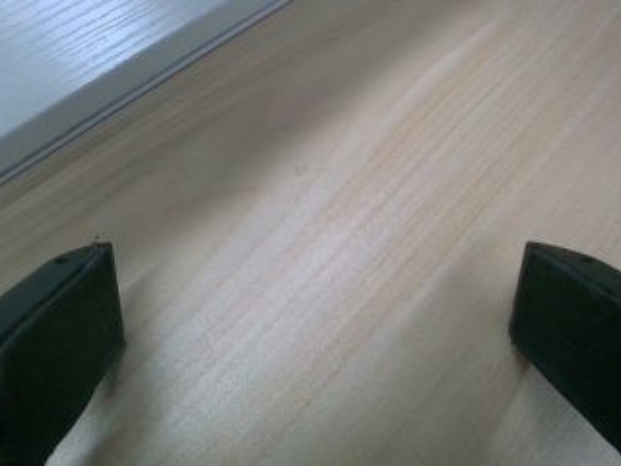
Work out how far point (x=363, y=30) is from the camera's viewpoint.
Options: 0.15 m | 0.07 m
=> 0.15 m
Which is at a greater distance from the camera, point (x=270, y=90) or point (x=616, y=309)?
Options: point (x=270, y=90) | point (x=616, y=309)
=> point (x=270, y=90)
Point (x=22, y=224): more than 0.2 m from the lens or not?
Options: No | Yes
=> No
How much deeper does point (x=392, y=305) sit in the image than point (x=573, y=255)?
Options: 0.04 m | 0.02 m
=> 0.02 m
